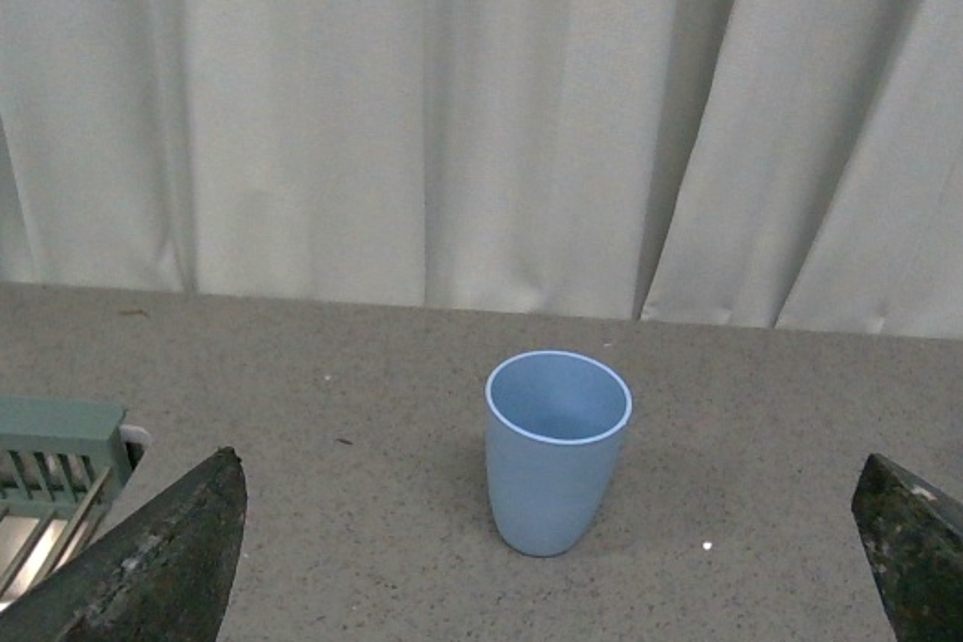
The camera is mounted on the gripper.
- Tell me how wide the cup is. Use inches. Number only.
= 2.7
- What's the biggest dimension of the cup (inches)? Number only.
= 4.6
